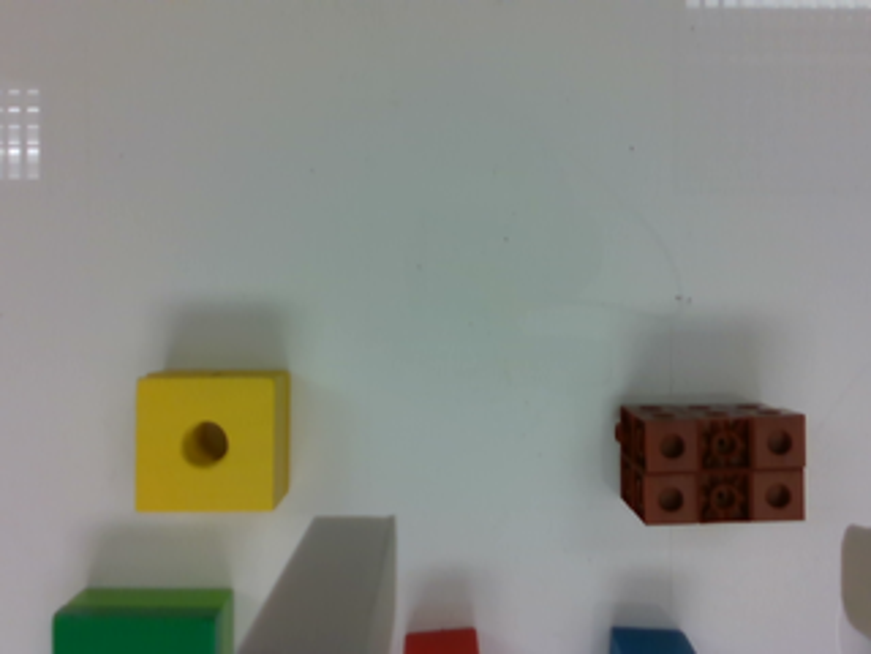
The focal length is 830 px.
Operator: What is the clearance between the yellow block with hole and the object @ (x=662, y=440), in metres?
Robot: About 0.13 m.
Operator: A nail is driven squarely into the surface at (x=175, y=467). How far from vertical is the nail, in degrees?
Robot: About 1 degree.
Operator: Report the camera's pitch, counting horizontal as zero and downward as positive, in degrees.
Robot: About 88 degrees.
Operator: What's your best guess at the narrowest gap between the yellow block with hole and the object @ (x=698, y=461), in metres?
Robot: About 0.13 m.
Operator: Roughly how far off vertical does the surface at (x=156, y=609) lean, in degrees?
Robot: About 1 degree.
